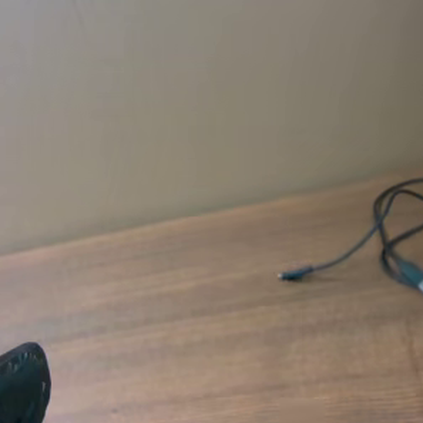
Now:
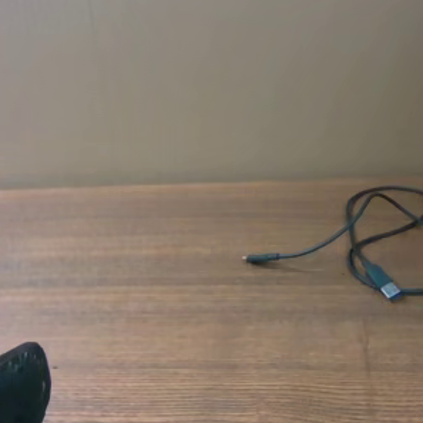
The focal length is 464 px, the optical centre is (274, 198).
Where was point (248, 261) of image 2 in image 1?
[284, 278]
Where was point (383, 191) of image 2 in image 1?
[407, 186]
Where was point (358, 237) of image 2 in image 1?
[388, 236]
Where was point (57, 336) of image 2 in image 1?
[113, 380]
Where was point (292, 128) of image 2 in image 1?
[308, 140]
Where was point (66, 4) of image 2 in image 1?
[74, 64]
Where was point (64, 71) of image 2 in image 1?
[83, 126]
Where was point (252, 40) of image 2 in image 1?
[253, 63]
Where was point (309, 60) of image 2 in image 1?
[312, 71]
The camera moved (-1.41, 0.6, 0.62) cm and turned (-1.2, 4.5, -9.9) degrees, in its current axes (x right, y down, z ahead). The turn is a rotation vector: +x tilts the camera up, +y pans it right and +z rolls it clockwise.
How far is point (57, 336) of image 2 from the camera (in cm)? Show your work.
Match in image 1: (113, 380)
Lens distortion: small
Without the rotation = (113, 380) rotated by (1.2, -4.5, 9.9) degrees = (43, 341)
Parallax in x = 43 − 57 = -14 px
Pixels from centre = 43 − 274 = -231 px
Depth = (focal length × move right − pixels from centre × move ahead) / parallax = (464 × (-1.41) − (-231) × 0.62) / (-14) = (-654.24 − (-143.22)) / (-14) = -511.02 / (-14) = 36.5 cm
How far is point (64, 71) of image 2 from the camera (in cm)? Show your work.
Match in image 1: (83, 126)
Lens distortion: small
Without the rotation = (83, 126) rotated by (1.2, -4.5, 9.9) degrees = (55, 77)
Parallax in x = 55 − 64 = -9 px, too small to triangulate
Depth by eye ≈ 58.4 cm
